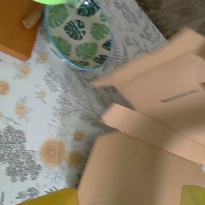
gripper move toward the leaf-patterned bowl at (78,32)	3in to the left; 1in up; 14in forward.
